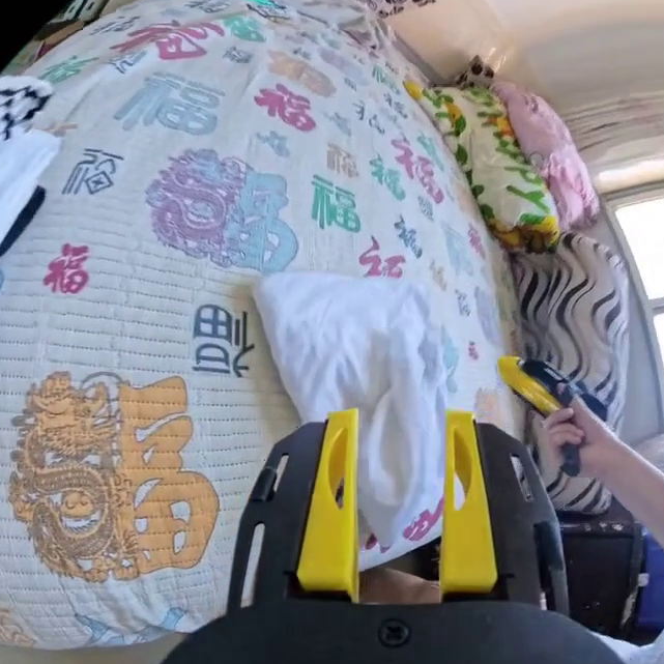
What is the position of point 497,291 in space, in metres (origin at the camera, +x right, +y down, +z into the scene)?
(0.547, -0.161, 0.892)

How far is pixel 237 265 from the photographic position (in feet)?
1.107

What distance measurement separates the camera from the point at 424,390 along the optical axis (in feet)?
1.461

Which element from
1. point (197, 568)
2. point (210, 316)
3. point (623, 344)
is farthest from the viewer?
point (623, 344)

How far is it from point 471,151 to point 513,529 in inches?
53.03

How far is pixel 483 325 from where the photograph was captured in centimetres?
69.4

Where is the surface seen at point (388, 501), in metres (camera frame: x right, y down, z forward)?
(0.067, 0.217, 0.328)

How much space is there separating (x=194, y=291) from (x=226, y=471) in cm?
18.4

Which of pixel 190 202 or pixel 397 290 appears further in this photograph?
pixel 397 290

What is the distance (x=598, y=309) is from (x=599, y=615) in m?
1.015

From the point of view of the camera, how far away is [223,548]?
229 millimetres

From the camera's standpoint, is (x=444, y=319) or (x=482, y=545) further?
(x=444, y=319)

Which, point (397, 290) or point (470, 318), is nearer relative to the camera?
point (397, 290)

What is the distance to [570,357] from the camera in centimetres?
70.2

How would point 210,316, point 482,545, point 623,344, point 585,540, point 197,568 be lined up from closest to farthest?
point 482,545 → point 197,568 → point 210,316 → point 585,540 → point 623,344

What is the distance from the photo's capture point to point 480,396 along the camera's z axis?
0.585 meters

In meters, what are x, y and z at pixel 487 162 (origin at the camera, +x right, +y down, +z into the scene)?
(0.559, -0.721, 0.983)

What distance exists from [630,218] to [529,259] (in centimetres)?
95.0

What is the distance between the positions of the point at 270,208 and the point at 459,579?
1.382 ft

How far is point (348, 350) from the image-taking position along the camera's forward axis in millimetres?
375

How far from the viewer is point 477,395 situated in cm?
57.5

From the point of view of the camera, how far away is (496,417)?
61.6cm

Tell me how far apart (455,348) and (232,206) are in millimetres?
468
